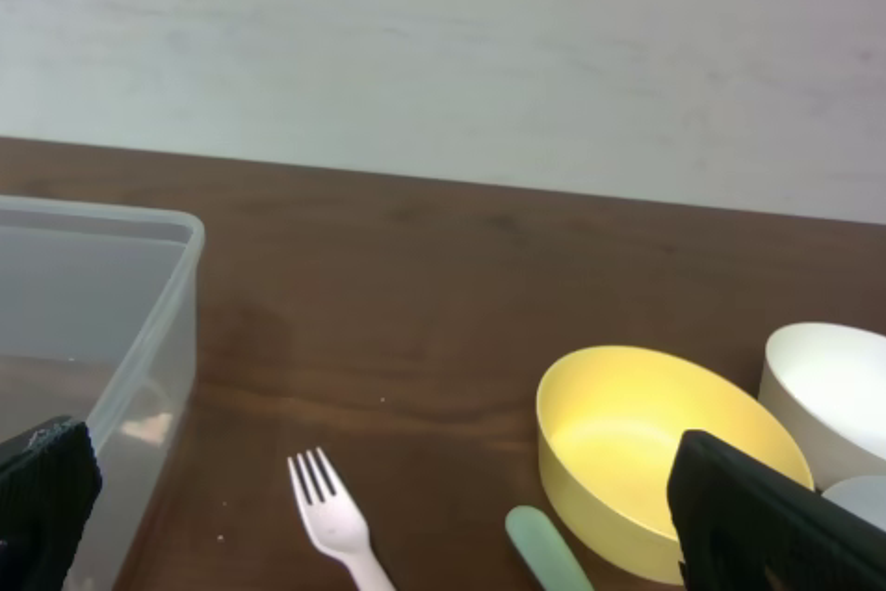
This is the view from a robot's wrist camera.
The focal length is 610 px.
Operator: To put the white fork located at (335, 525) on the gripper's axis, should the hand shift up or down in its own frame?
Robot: down
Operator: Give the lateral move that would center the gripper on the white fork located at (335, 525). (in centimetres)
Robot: left 1.8 cm
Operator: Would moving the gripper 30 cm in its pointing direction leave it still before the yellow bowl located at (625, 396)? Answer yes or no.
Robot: no
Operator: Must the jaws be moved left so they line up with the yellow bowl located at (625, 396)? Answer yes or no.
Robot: no
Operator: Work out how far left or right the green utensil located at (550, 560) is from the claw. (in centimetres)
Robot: right 7.7 cm
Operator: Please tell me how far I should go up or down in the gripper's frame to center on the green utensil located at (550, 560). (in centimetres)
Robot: down 16.1 cm
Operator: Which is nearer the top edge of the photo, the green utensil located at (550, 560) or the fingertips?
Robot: the fingertips
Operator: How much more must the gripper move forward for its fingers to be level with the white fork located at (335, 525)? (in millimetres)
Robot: approximately 125 mm
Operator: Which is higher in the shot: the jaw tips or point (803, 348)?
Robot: point (803, 348)
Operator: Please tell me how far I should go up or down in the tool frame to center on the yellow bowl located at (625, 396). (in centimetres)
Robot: down 13.9 cm
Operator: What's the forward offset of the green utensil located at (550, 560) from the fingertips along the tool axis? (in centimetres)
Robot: approximately 11.3 cm
